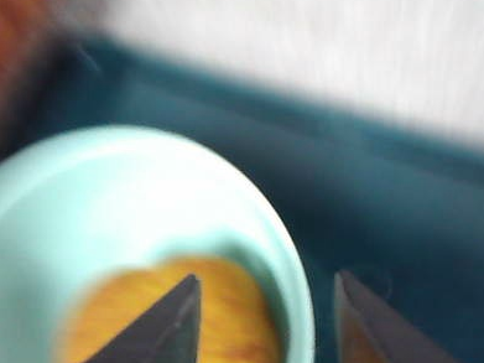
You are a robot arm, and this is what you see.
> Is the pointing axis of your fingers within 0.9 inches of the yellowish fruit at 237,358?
Nope
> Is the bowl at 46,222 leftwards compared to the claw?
Yep
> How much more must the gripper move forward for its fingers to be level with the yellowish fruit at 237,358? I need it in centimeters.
About 2.6 centimeters, forward only.
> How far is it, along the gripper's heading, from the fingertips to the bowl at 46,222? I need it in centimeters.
Still 6.4 centimeters.
